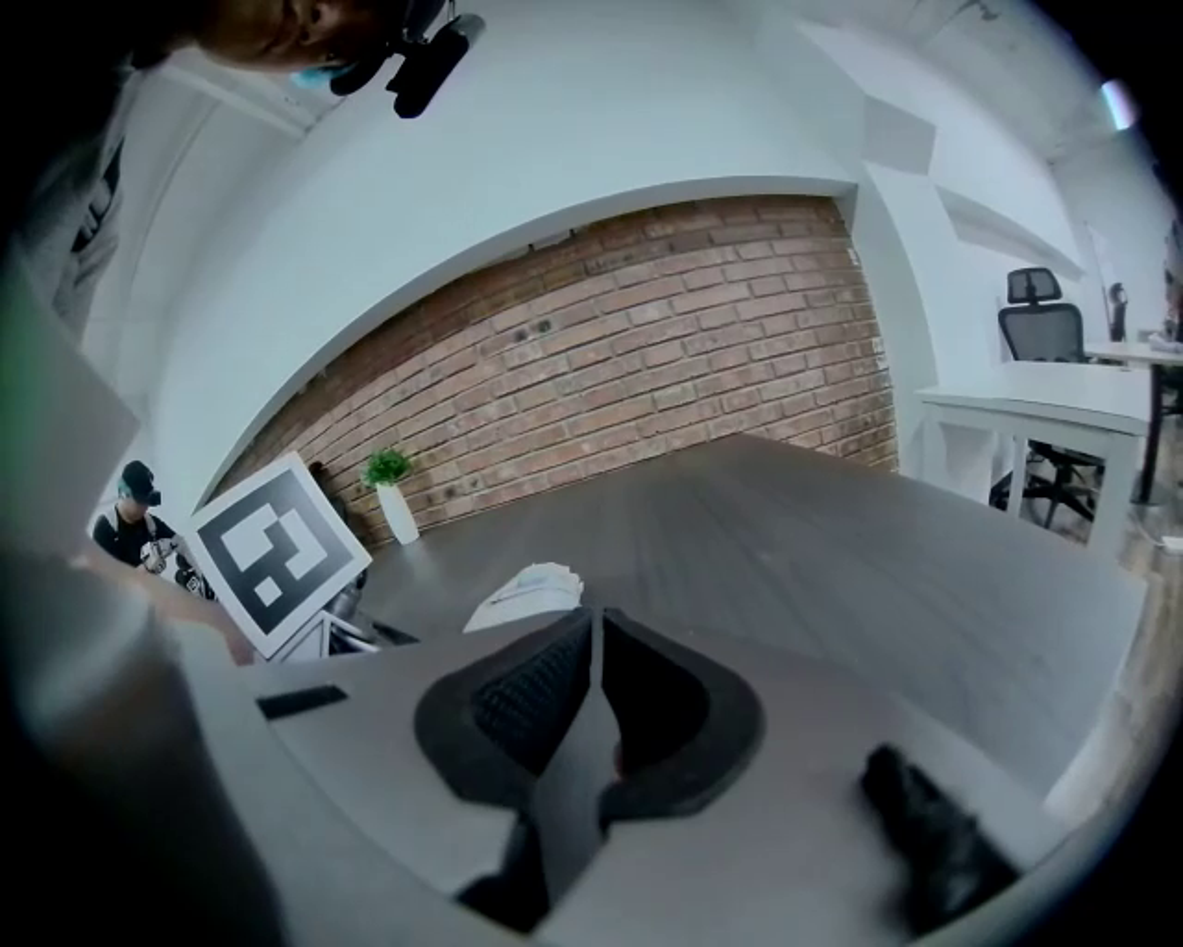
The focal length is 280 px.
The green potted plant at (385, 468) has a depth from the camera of 71.4 cm.
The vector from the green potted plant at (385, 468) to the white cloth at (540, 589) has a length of 76.6 cm.
